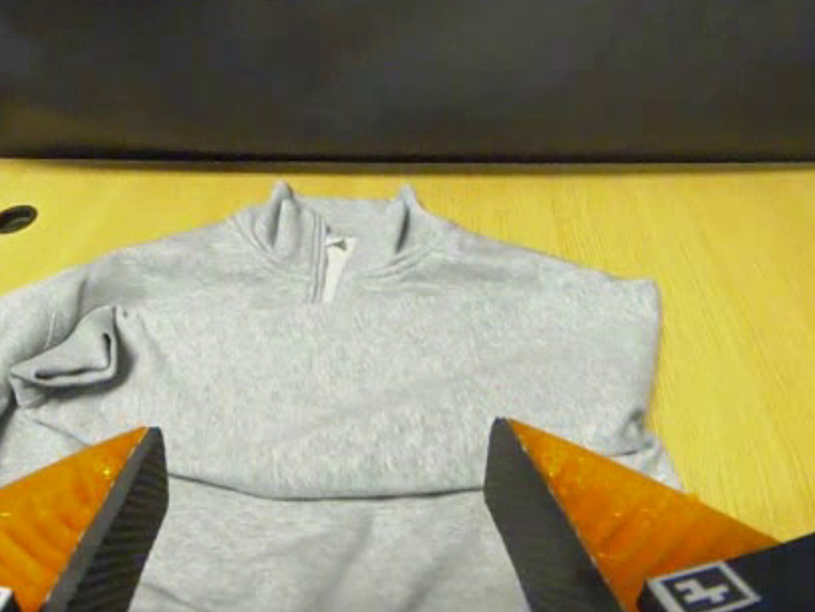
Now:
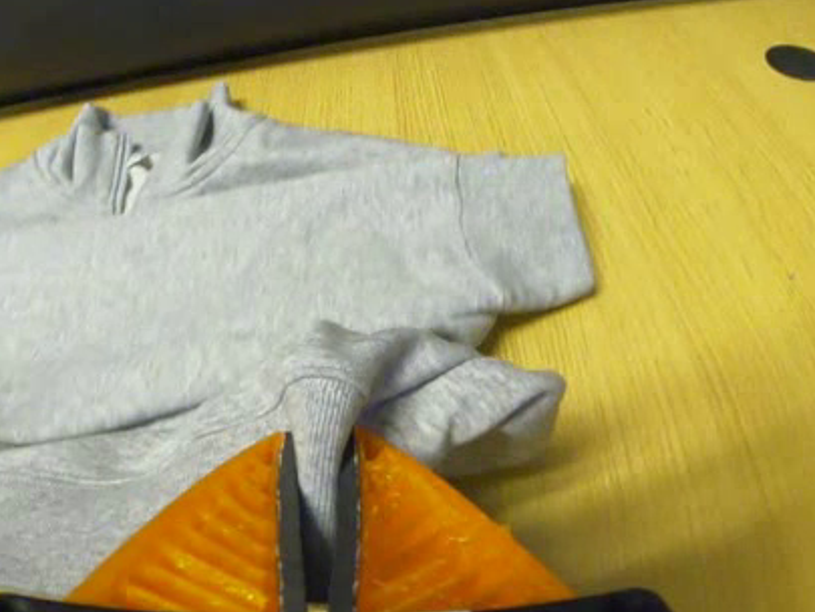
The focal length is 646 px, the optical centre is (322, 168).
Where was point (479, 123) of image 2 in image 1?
[625, 255]
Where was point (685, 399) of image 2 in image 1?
[765, 481]
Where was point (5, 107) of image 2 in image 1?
[176, 159]
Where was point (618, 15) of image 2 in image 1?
[735, 172]
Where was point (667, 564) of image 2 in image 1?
hidden
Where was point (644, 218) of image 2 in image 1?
[747, 348]
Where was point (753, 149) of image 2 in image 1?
out of view
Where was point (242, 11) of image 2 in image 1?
[431, 121]
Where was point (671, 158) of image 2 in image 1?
[769, 302]
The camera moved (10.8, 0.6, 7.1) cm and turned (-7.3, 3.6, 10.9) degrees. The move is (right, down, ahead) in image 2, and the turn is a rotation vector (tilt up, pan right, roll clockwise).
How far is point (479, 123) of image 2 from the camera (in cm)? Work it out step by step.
Match in image 1: (625, 255)
Lens distortion: too large to triangulate
Depth ≈ 40.0 cm
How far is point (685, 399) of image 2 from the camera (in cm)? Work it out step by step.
Match in image 1: (765, 481)
Lens distortion: too large to triangulate
Depth ≈ 21.7 cm
